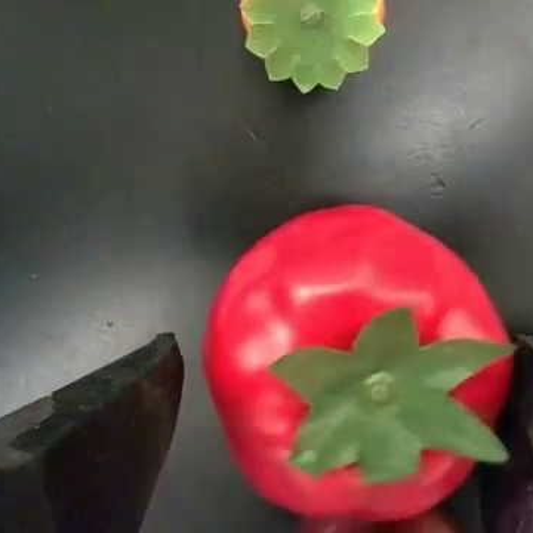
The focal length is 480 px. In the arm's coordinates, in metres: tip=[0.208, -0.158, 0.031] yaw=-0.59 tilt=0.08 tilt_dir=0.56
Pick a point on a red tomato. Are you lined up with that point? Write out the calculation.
Red tomato: at (345, 265)
Where the gripper would land: (349, 354)
Error right in the image ≈ -0.001 m
Error up in the image ≈ 0.022 m
Image right, in the arm's axes = (cos(yaw), sin(yaw)) = (cos(-0.59), sin(-0.59)) = (0.831, -0.556)
Image up, in the arm's axes = (-sin(yaw), cos(yaw)) = (0.556, 0.831)
Move = error right * image right + error up * image up = -0.001 * (0.831, -0.556) + 0.022 * (0.556, 0.831) = (0.011, 0.019) m
New position = tip + move = (0.208, -0.158) + (0.011, 0.019) = (0.219, -0.139) m
Distance to move = sqrt(0.011^2 + 0.019^2) = 0.022 m
Lined up (within 0.02 m)? 0.022 >= 0.02, so no
